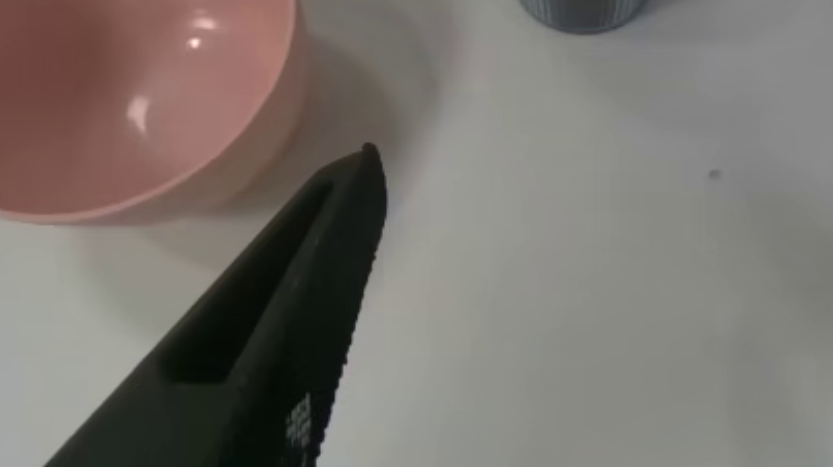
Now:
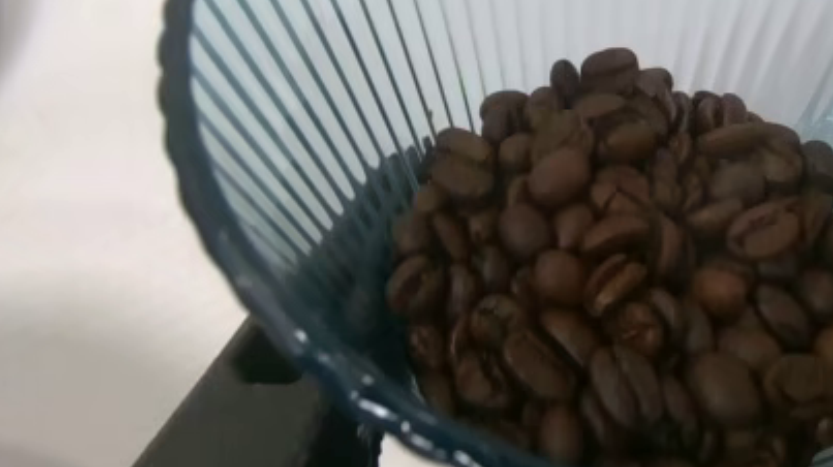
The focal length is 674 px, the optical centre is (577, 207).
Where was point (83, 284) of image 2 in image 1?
out of view
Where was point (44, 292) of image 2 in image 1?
out of view
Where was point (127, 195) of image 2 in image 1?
out of view
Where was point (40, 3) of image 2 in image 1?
out of view
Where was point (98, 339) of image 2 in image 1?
out of view
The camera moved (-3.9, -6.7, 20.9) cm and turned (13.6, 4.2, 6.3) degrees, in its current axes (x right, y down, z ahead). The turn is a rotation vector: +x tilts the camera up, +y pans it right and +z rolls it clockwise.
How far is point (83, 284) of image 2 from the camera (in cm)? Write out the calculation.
Same point in image 1: out of view, so can't triangulate
Estimated depth ≈ 15.7 cm
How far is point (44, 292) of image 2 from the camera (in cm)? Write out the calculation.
Same point in image 1: out of view, so can't triangulate
Estimated depth ≈ 15.6 cm
